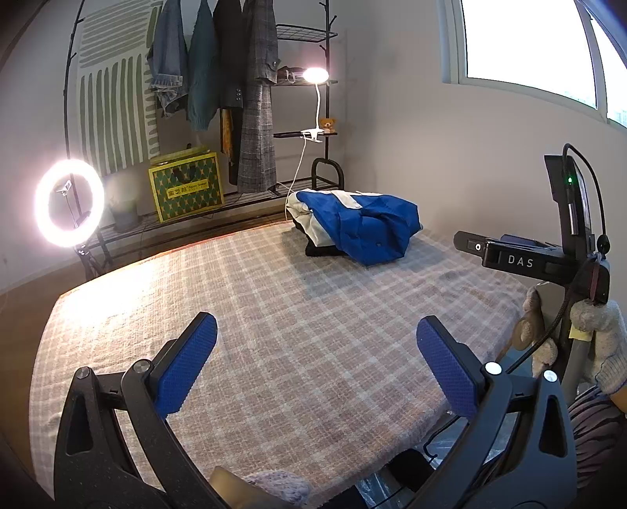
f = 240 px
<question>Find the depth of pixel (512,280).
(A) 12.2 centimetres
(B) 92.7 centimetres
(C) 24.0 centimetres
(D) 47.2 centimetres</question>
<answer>(D) 47.2 centimetres</answer>
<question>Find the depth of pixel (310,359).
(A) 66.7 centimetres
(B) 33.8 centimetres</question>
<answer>(B) 33.8 centimetres</answer>
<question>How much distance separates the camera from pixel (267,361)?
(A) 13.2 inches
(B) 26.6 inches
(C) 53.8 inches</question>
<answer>(A) 13.2 inches</answer>
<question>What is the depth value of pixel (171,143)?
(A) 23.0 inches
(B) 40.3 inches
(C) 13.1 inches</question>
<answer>(B) 40.3 inches</answer>
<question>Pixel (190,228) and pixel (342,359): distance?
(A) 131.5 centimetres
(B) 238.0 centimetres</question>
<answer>(A) 131.5 centimetres</answer>
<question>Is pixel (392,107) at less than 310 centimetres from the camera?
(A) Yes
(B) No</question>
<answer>(A) Yes</answer>
